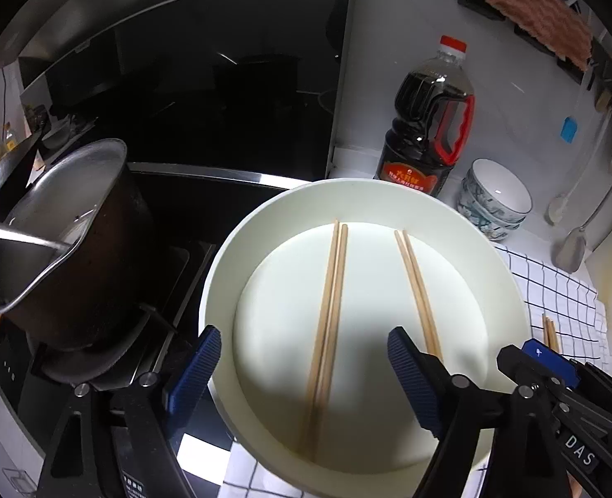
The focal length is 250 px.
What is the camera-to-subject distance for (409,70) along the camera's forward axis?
275 mm

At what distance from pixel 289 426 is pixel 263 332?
0.08 meters

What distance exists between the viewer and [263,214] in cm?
22.7

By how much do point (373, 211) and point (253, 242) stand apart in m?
0.14

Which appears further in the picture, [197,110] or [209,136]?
[209,136]

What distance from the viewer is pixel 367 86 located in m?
0.31

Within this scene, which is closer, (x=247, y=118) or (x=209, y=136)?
(x=247, y=118)

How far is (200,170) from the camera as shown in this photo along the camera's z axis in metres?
0.39

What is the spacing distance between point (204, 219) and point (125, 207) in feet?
0.57

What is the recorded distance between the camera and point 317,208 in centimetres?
27.1

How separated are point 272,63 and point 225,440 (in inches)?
15.49

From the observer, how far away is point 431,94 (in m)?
0.22

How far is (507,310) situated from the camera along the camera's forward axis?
19.6 centimetres

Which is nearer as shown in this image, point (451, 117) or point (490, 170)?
point (451, 117)

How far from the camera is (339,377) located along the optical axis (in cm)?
19.0

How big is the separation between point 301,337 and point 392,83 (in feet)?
1.17

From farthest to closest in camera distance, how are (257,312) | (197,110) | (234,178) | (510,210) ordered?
(234,178), (197,110), (510,210), (257,312)

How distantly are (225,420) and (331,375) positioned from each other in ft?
0.33

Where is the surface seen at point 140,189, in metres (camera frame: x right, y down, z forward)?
(-0.289, -0.109, 0.368)

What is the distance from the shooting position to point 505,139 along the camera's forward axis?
29.4 centimetres

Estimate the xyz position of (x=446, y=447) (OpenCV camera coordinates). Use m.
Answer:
(0.036, 0.049, 0.041)

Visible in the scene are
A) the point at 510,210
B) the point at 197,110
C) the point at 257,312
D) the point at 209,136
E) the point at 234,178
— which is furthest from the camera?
the point at 234,178

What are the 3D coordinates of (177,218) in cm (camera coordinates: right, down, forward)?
(-18.0, -4.4, 32.4)
